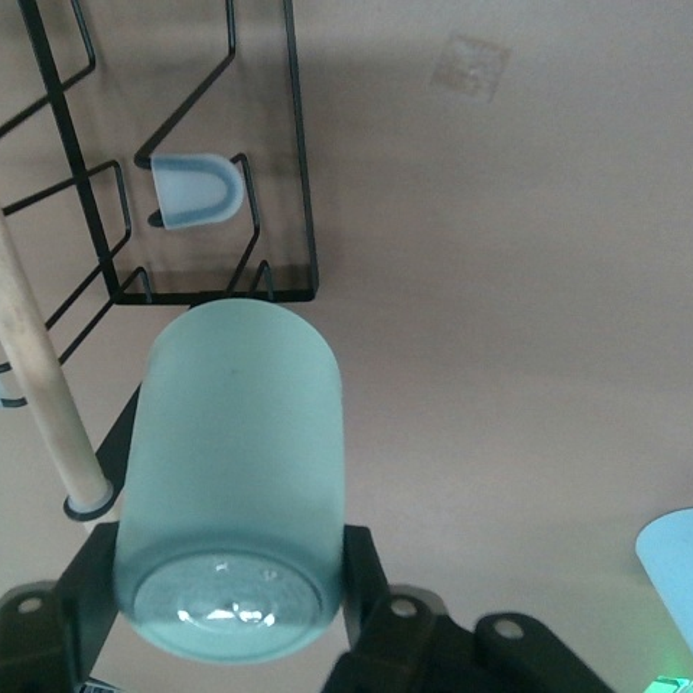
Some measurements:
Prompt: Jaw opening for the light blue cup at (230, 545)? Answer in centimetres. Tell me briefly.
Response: 5.7 cm

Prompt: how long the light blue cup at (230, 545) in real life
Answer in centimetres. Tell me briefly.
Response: Somewhere around 10.3 cm.

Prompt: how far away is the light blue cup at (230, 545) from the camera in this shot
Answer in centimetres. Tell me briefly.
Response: Roughly 12.3 cm.

